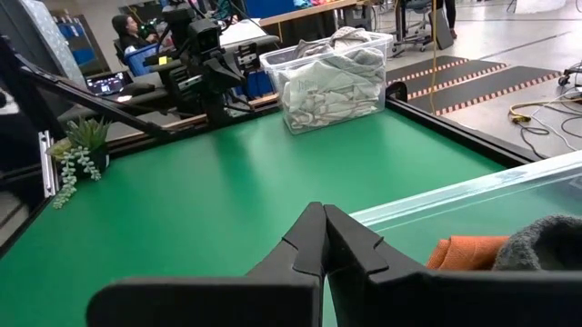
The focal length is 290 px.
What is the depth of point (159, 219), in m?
0.46
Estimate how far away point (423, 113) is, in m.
0.56
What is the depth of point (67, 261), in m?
0.41
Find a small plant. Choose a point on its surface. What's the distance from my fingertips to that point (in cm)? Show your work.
Where the fingertips would meet: pixel (322, 215), depth ~ 10.9 cm
Small plant: pixel (71, 150), depth ~ 60.2 cm
Forward = object depth - fingertip depth = 60.2 - 10.9 = 49.3 cm
Right of the fingertips ~ -47.3 cm
Down from the fingertips ~ -5.0 cm
Distance = sqrt(forward**2 + right**2 + down**2) = sqrt(49.3**2 + (-47.3)**2 + (-5.0)**2) = 68.5 cm
